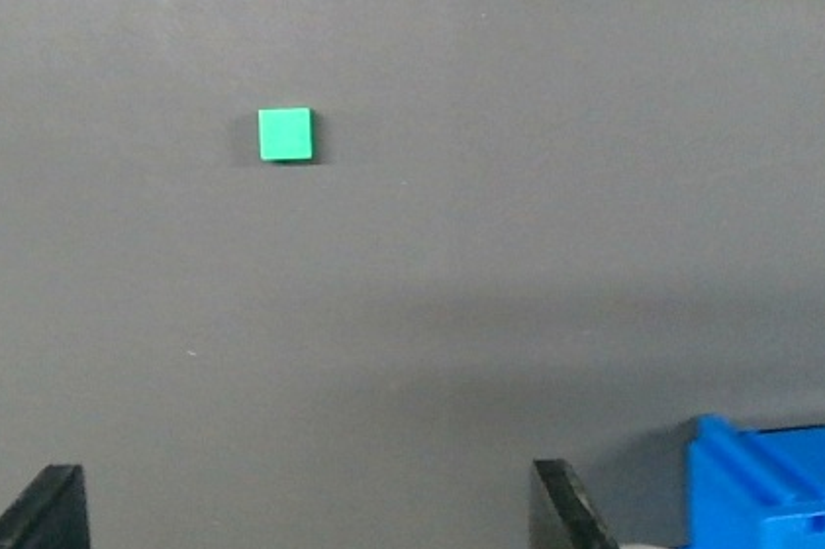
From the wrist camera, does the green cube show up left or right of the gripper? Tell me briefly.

Left, judging by the image.

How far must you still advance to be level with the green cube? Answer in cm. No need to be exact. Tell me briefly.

It's 38 centimeters.

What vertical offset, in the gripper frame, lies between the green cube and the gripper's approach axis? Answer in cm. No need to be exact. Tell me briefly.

Looks like 10 centimeters up.

